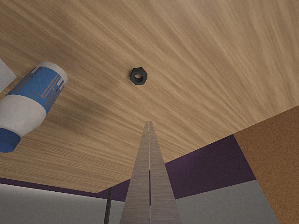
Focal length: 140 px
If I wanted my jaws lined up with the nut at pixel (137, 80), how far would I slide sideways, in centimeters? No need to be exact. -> left: 2 cm
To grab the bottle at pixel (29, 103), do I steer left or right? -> left
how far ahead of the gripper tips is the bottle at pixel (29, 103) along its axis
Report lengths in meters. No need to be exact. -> 0.03 m
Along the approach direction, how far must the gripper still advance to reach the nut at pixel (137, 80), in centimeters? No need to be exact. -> 11 cm
